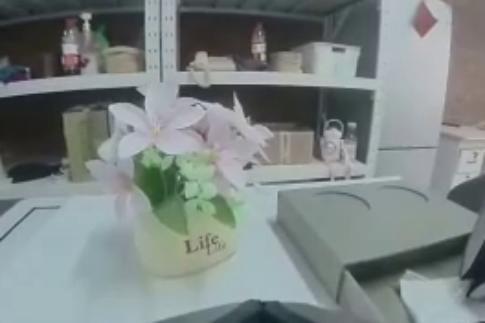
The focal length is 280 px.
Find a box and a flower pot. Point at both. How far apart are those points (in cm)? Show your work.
Box: at (364, 233), depth ≈ 28.3 cm
Flower pot: at (168, 254), depth ≈ 27.2 cm
Gap across the image ≈ 20.8 cm
Depth gap = 28.3 − 27.2 = 1.1 cm
Total distance = √(gap across the image² + depth gap²) = √(20.8² + 1.1²) = 20.8 cm
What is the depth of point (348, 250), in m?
0.255
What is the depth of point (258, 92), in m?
1.720
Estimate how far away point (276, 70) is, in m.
1.158
